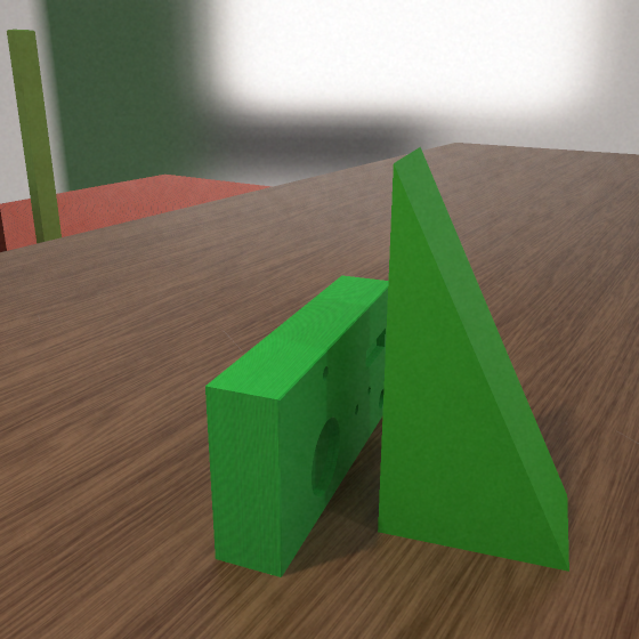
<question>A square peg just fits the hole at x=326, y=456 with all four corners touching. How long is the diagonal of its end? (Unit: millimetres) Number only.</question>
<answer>30</answer>
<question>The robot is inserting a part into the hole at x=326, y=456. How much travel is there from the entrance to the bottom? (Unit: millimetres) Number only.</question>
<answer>5</answer>
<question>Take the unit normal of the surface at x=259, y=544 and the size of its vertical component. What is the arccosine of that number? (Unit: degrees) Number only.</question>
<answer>90</answer>
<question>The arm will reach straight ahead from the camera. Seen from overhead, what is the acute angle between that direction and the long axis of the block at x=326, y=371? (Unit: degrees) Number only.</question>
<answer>21</answer>
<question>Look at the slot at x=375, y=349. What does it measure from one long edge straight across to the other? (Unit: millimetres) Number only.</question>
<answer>10</answer>
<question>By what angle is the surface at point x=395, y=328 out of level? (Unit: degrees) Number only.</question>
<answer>90</answer>
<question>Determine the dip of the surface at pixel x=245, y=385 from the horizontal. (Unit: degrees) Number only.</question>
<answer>0</answer>
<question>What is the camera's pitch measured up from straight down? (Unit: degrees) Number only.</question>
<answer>69</answer>
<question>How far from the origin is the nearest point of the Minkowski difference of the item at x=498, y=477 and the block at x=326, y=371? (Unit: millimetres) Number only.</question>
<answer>21</answer>
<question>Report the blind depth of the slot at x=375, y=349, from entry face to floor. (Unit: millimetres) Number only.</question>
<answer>4</answer>
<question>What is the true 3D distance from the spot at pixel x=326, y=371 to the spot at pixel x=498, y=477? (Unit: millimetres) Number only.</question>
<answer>69</answer>
